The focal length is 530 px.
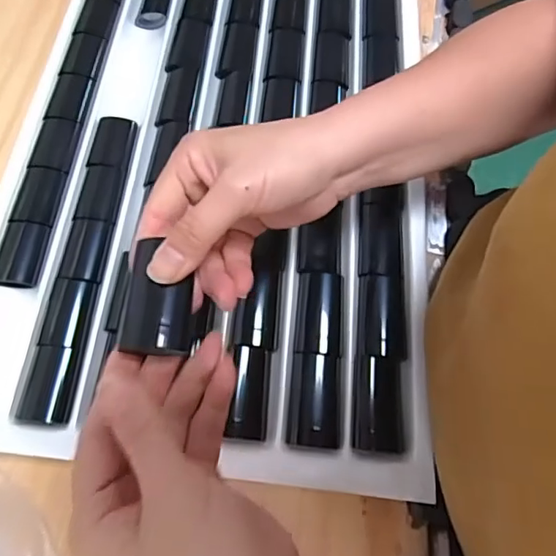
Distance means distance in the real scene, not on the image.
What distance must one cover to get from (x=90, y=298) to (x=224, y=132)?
0.181 metres

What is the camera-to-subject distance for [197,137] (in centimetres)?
28.4

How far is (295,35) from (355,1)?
0.073 metres

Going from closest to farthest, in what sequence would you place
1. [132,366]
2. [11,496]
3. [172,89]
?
[132,366], [11,496], [172,89]

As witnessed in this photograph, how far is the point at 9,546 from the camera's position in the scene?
337mm

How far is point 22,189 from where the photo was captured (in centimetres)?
41.4

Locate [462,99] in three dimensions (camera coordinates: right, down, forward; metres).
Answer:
(0.110, -0.107, 0.298)

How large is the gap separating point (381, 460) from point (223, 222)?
0.200 m

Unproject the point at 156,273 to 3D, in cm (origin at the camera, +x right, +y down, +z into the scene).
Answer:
(-6.1, -0.5, 26.8)

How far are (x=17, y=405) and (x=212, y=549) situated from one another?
0.206 metres

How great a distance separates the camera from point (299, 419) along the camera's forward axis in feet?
1.255

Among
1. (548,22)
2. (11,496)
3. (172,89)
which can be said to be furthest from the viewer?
(172,89)

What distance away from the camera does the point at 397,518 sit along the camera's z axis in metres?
0.388

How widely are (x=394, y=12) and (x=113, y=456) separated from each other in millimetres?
441

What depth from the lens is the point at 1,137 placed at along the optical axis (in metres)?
0.450

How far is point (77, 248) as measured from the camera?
401 mm

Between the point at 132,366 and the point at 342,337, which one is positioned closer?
the point at 132,366

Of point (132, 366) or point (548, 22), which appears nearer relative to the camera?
point (132, 366)

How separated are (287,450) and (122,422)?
151 mm

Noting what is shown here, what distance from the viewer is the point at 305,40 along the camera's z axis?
0.458 meters

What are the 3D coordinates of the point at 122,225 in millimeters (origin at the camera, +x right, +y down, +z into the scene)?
(-122, -45, 412)

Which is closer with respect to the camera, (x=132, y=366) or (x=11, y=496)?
(x=132, y=366)

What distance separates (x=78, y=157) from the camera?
1.389ft
